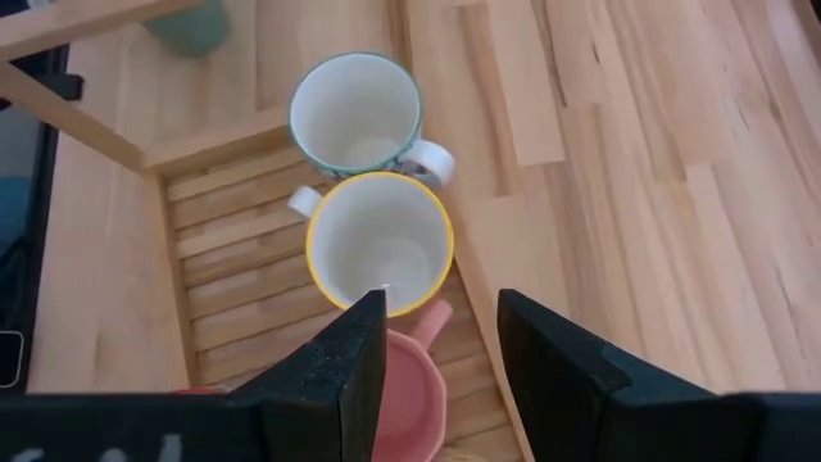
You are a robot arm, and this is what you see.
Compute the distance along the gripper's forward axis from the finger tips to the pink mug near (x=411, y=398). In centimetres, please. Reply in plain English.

Projected onto the approach axis, the distance from the fingertips to the pink mug near (x=411, y=398) comes to 14.7 centimetres.

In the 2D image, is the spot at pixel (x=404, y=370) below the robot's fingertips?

Yes.

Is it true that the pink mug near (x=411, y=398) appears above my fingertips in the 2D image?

No.

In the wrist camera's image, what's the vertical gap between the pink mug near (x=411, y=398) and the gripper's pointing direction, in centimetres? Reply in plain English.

From the hand camera's perspective, the pink mug near (x=411, y=398) is offset from the gripper centerline by 16.5 centimetres down.

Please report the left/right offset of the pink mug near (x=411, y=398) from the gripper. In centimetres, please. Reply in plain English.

The TCP must translate sideways to align with the pink mug near (x=411, y=398), by 0.9 centimetres left.

